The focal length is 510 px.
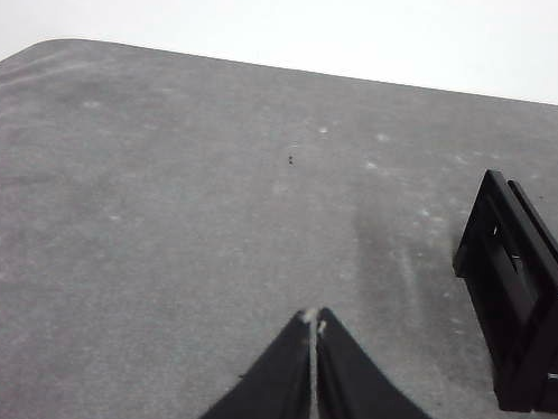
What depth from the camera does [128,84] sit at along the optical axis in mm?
605

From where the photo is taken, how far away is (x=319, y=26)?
0.682 metres

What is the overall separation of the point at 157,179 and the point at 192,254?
0.106 m

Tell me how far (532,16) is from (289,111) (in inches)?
13.90

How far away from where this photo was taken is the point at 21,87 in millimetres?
567

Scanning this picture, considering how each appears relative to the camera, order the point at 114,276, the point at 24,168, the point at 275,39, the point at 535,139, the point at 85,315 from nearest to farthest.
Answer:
the point at 85,315 < the point at 114,276 < the point at 24,168 < the point at 535,139 < the point at 275,39

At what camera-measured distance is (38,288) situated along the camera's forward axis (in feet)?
1.010

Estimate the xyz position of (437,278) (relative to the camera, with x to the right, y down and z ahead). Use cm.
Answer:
(11.0, 4.8, 34.6)

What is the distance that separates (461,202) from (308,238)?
0.517 feet

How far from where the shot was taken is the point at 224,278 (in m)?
0.328

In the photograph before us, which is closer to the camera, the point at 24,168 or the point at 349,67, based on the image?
the point at 24,168

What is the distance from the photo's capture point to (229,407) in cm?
8.2

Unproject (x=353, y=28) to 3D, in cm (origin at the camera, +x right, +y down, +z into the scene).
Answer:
(10.0, -24.4, 67.9)

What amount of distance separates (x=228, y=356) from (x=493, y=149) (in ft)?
1.344

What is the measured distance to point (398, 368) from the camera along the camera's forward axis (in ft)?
0.905

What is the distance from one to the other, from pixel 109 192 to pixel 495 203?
0.281 meters

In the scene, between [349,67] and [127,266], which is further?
[349,67]

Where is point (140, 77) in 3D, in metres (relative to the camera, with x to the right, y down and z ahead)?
(-0.167, -0.160, 0.631)

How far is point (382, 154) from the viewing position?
20.12 inches

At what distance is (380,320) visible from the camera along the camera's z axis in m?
0.306

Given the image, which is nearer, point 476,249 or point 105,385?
point 105,385

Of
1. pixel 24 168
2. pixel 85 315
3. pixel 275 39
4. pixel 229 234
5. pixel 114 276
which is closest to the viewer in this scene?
pixel 85 315

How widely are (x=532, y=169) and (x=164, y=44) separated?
0.507 meters
